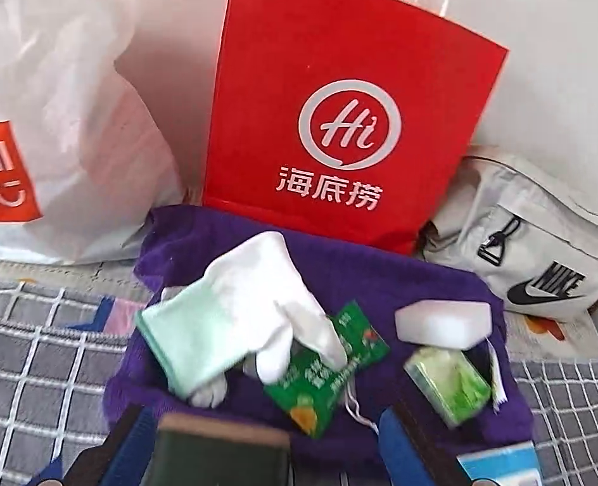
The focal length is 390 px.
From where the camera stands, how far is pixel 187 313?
0.858ft

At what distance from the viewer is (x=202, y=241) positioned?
0.349 metres

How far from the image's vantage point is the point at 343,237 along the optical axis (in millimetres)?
397

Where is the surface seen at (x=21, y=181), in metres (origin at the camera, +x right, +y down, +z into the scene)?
(-0.195, -0.053, 0.227)

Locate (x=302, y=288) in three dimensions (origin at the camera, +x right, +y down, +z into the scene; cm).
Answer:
(0.2, 3.1, 26.2)

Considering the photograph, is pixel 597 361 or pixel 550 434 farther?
pixel 597 361

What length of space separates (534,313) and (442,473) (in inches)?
18.71

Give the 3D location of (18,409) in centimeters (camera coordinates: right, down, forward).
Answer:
(-20.9, 11.5, 21.5)

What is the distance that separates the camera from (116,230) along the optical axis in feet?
1.018

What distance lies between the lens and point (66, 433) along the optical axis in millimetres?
216

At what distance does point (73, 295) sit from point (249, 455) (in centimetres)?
21.7

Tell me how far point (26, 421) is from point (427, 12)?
43.0 centimetres

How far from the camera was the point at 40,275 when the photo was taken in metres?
0.304

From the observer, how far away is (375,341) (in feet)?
1.116

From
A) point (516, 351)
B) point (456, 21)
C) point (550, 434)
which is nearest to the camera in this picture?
point (550, 434)

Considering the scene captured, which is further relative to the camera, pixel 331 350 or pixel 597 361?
pixel 597 361

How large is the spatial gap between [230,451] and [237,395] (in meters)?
0.082

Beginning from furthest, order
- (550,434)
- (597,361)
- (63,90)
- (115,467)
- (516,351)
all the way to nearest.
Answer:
1. (597,361)
2. (516,351)
3. (550,434)
4. (63,90)
5. (115,467)

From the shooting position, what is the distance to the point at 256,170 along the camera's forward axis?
13.74 inches

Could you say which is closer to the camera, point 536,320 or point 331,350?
point 331,350

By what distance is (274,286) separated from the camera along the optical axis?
0.848 feet

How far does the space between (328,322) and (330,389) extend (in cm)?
6.2

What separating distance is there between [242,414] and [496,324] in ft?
0.916
